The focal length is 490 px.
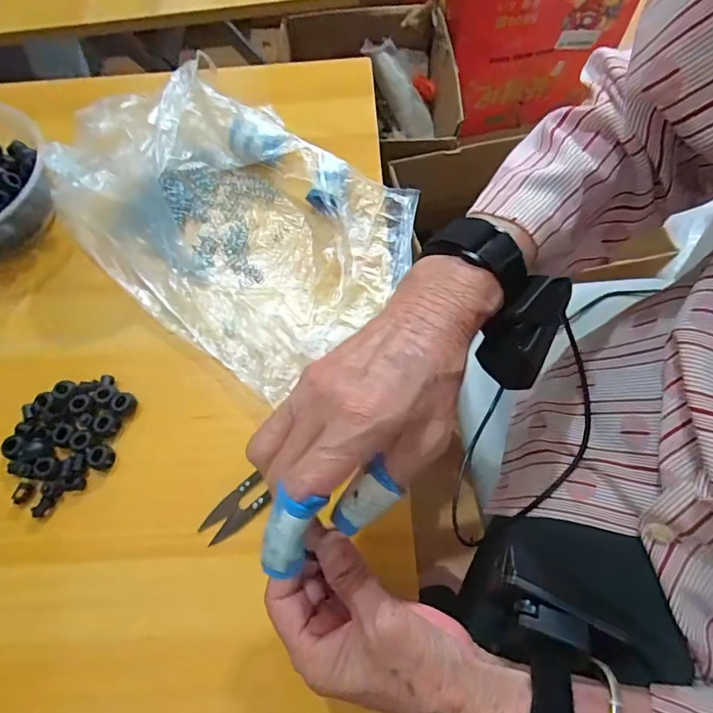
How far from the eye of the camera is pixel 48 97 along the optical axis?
0.49 meters

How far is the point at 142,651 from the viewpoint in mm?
311

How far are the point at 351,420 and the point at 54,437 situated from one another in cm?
26.3

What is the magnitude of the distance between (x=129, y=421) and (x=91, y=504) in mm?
61

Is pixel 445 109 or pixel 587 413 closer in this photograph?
pixel 587 413

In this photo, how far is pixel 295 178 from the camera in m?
0.43

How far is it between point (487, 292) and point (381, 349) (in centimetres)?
6.3

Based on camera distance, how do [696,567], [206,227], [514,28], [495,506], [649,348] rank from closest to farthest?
[696,567] → [649,348] → [495,506] → [206,227] → [514,28]

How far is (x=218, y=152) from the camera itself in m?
0.45

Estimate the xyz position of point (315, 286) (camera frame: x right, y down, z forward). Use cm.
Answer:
(-3.3, -5.7, 40.3)

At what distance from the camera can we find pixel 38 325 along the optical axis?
15.83 inches

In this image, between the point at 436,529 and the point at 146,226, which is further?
the point at 436,529

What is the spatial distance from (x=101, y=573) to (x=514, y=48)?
1.07 meters

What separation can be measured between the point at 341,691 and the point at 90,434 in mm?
242

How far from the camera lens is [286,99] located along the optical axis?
1.606ft

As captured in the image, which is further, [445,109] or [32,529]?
[445,109]

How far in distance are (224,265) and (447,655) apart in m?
0.32

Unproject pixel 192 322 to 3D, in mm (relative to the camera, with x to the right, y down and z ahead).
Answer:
(-129, -27, 389)

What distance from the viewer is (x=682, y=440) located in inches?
10.70

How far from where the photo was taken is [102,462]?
34.8 cm

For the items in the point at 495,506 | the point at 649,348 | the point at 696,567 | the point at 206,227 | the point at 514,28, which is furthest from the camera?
the point at 514,28

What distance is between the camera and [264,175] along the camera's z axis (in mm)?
443

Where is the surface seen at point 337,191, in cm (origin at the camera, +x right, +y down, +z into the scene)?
(-1.6, -13.8, 41.4)
